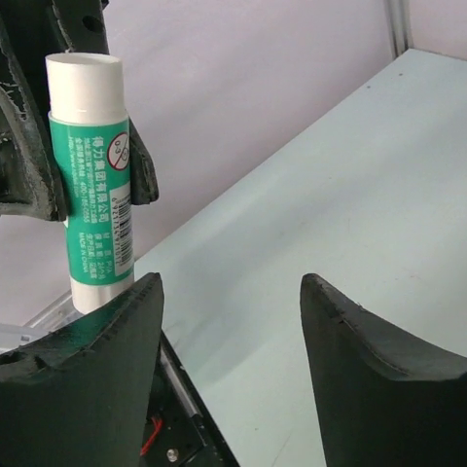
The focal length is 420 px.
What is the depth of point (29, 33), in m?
0.143
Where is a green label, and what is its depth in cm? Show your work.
Position in the image: (91, 148)
Endpoints: (89, 126), (94, 284)
Span in pixels = √((94 − 89)² + (284 − 126)²) = 158 px
Real span ≈ 4.3 cm
Distance = focal length × real span / span in pixels = 420 × 4.3 / 158 = 11.4 cm
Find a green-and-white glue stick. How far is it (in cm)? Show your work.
Position in the image: (86, 80)
Endpoints: (66, 184), (129, 177)
Span in pixels = √((129 − 66)² + (184 − 177)²) = 63 px
Real span ≈ 1.6 cm
Distance = focal length × real span / span in pixels = 420 × 1.6 / 63 = 10.7 cm
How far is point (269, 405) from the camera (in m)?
0.495
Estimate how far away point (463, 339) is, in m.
0.454
